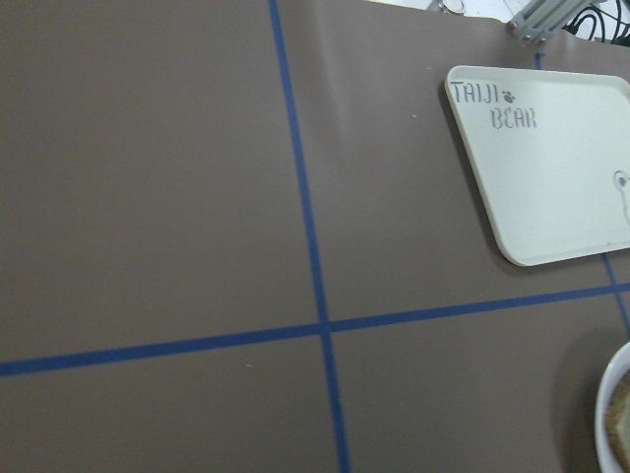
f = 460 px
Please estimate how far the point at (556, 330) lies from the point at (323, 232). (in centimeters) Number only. 29.1
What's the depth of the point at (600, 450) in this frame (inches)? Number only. 18.1
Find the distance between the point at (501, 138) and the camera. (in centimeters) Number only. 57.7
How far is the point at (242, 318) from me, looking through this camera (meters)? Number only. 0.384
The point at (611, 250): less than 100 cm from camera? yes
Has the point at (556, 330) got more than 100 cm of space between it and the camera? no
